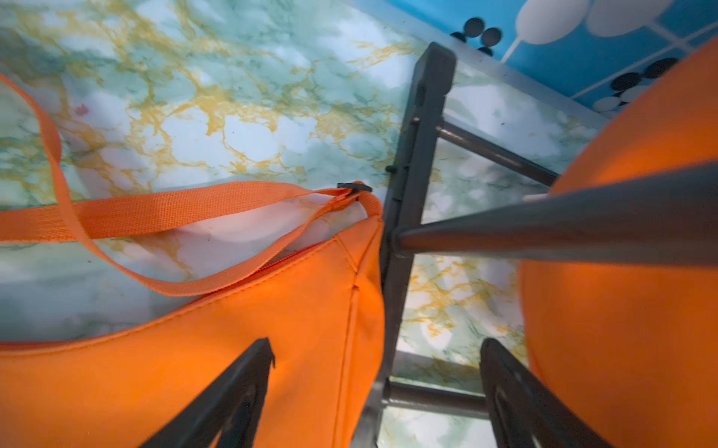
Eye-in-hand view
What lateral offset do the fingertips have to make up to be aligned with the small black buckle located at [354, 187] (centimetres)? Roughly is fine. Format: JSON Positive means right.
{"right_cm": -1}

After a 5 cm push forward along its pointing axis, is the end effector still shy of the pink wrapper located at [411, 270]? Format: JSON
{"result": null}

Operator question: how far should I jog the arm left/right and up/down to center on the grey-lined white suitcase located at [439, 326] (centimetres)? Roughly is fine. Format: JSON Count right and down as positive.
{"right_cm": null, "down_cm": null}

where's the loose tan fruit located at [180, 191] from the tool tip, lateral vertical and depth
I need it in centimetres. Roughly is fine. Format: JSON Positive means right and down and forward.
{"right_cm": null, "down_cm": null, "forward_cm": null}

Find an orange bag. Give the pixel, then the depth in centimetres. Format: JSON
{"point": [186, 368], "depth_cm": 13}

